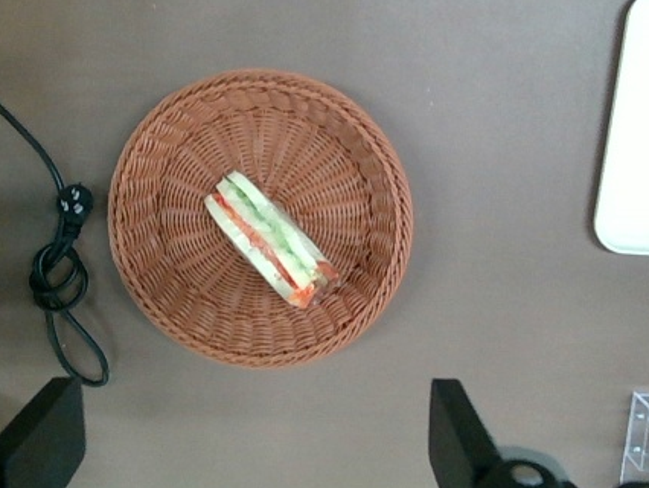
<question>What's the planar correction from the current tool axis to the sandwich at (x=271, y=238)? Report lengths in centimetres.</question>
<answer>left by 1.6, down by 4.5</answer>
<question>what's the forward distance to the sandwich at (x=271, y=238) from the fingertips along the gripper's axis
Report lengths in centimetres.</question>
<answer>36.2</answer>
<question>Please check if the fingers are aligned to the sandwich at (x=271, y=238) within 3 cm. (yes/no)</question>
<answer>no</answer>
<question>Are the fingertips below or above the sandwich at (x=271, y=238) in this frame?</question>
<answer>below</answer>
